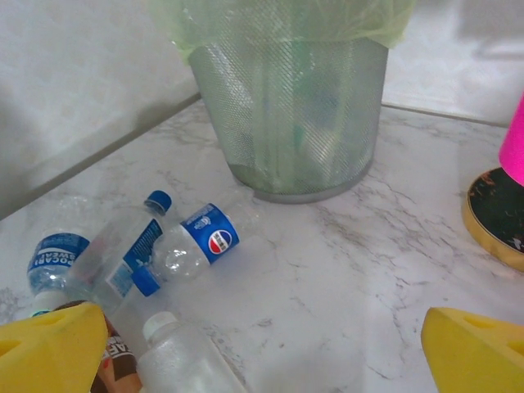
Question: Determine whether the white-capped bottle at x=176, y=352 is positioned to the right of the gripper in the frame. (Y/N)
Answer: N

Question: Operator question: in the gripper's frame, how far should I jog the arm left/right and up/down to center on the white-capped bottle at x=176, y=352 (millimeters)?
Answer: left by 70 mm / down by 146 mm

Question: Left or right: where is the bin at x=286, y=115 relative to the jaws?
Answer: right

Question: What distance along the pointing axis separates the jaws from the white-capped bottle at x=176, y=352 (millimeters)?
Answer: 111 mm

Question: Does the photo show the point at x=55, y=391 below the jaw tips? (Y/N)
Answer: Y

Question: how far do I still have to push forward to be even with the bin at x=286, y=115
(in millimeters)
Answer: 262 mm

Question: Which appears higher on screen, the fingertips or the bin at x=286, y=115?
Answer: the bin at x=286, y=115

